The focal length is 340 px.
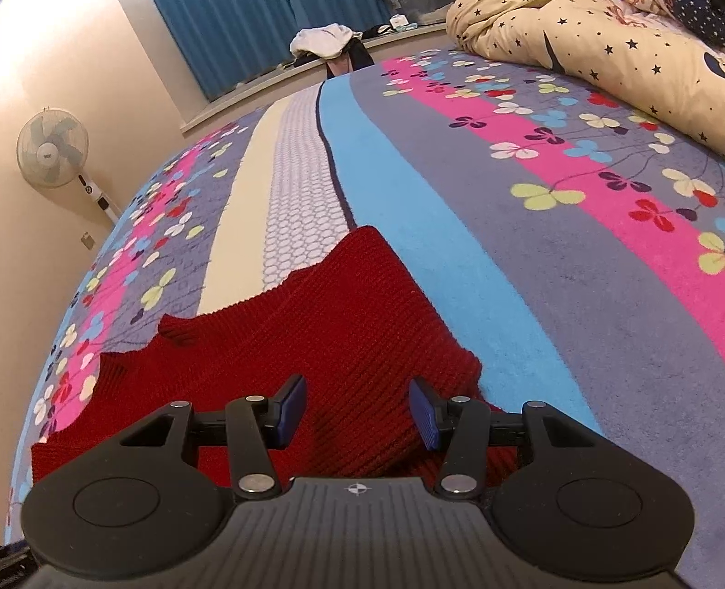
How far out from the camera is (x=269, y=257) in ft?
1.253

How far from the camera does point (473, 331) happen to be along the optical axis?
0.231 metres

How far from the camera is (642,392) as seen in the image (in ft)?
0.505

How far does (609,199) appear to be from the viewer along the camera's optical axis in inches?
10.99

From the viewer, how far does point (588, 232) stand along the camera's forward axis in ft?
0.846

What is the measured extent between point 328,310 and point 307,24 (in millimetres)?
2345

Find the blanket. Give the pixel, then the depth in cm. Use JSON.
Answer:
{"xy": [522, 279], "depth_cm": 24.8}

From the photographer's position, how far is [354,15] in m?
1.727

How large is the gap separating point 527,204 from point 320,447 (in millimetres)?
292

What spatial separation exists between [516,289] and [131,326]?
463 millimetres

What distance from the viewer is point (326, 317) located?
21.1cm

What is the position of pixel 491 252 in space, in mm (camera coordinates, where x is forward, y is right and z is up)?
(278, 110, 36)

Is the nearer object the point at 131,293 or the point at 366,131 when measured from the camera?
the point at 131,293

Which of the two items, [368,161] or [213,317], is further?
[368,161]

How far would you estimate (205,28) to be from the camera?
5.248 ft

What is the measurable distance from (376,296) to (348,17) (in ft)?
7.832

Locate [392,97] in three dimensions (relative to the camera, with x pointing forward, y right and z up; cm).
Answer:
(70.8, 6.9, 45.7)
